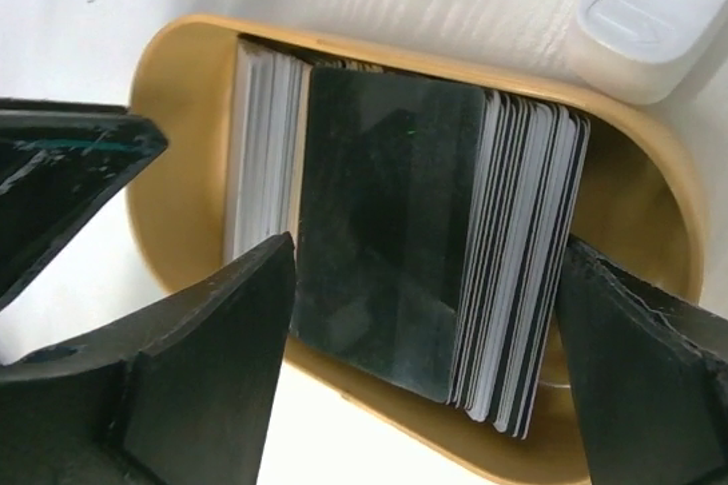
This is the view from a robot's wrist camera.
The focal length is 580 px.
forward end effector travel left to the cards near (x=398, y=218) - 7 mm
